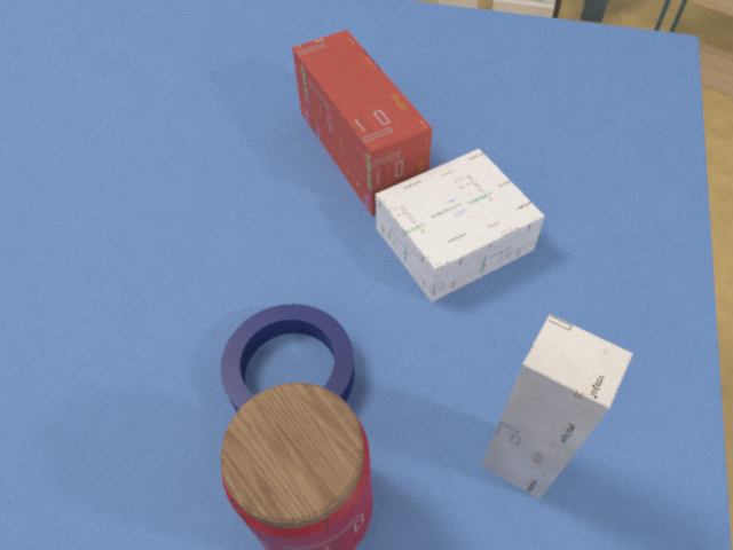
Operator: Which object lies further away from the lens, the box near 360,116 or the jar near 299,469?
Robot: the box
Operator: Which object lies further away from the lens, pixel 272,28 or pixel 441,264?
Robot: pixel 272,28
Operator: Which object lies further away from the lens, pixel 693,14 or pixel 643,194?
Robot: pixel 693,14
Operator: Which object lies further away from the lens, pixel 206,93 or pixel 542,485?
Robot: pixel 206,93
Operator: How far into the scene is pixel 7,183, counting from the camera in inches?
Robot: Roughly 25 in from the viewpoint.
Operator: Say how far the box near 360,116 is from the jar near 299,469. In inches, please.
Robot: About 13 in, straight-line.
